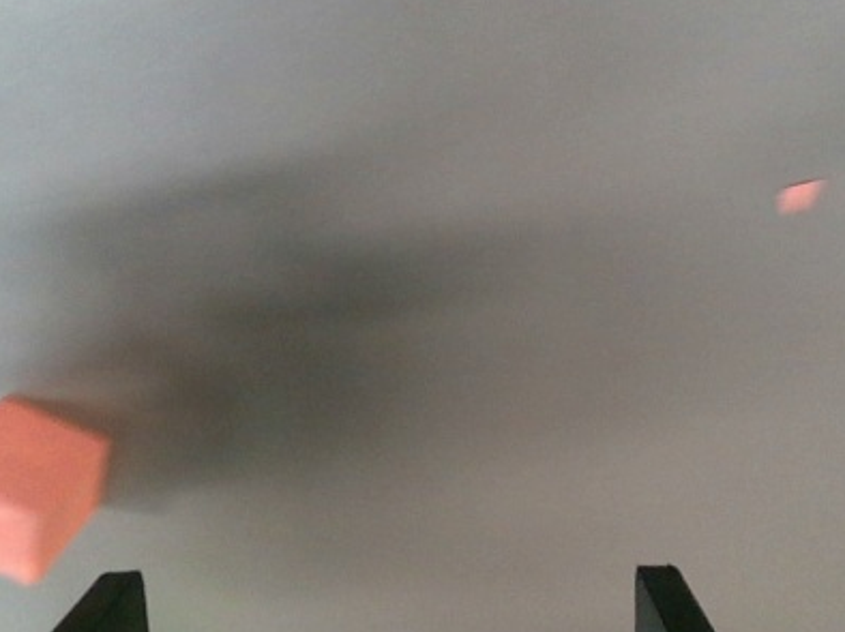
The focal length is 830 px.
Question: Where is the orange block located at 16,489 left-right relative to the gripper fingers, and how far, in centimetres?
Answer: left: 18.9 centimetres

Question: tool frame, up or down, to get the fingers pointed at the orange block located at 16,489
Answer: down

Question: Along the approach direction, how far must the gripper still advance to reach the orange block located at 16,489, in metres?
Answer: 0.218 metres

